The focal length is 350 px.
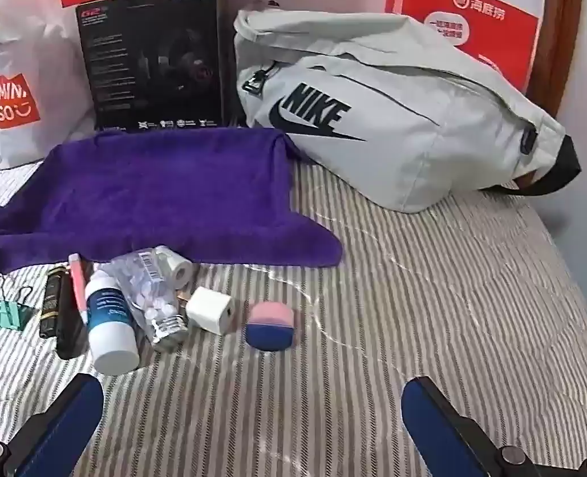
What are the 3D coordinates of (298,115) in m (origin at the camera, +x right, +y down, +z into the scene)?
(0.009, -0.150, 0.410)

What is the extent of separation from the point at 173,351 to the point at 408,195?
0.287 m

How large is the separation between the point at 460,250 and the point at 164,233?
0.994ft

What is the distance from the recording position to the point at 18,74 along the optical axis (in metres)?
0.327

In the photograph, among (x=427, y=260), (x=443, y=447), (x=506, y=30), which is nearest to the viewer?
(x=443, y=447)

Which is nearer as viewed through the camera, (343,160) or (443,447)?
(443,447)

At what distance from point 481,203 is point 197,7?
17.97 inches

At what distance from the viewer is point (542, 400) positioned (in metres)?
0.228

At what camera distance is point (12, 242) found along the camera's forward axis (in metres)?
0.277

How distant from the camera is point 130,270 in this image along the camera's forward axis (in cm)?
24.9

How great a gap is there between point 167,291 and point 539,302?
1.224ft

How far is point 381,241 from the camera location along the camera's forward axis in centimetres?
35.6

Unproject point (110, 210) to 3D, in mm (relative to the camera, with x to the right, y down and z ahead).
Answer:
(-205, -36, 359)

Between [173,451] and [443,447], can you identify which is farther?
[173,451]

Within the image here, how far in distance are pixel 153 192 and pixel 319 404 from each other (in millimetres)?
298

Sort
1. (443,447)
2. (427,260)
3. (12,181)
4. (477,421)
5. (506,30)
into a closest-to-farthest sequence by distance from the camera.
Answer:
(443,447) < (477,421) < (427,260) < (506,30) < (12,181)

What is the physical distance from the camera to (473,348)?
0.875 feet

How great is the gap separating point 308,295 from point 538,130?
311mm

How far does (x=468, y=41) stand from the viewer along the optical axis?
1.309ft

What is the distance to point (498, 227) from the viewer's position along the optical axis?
0.397 meters

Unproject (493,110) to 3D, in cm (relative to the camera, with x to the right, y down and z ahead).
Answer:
(19.8, -12.9, 28.9)

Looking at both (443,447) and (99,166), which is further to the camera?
(99,166)

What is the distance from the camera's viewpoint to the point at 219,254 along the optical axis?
0.307 metres
